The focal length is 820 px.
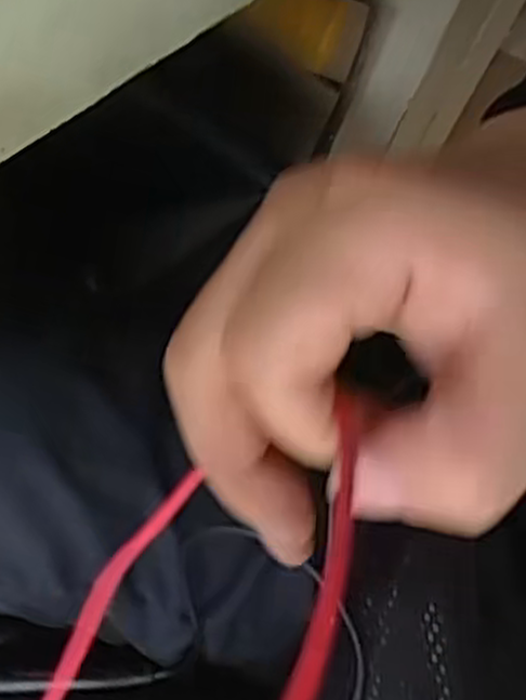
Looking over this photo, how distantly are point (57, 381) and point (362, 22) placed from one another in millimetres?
364

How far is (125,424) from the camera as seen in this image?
35.1cm

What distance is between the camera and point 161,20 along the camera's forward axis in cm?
29.5

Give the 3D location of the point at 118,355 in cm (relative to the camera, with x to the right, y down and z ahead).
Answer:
(-6.3, 0.2, 35.6)

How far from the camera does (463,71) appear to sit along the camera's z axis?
0.710 m

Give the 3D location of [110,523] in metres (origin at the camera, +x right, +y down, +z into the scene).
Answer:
(-0.063, 0.068, 0.349)

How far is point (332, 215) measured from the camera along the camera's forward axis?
0.176 meters

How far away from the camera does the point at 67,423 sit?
1.127 feet

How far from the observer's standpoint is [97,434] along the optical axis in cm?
34.7

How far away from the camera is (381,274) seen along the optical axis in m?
0.176

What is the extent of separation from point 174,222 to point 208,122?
114 millimetres

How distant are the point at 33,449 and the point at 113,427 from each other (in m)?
0.034

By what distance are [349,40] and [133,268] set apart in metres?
0.248

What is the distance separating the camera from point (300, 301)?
17.5cm

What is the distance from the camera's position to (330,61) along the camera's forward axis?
604 millimetres

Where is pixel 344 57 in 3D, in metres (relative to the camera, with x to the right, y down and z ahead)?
(0.063, -0.219, 0.600)

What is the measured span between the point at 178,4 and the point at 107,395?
164 mm
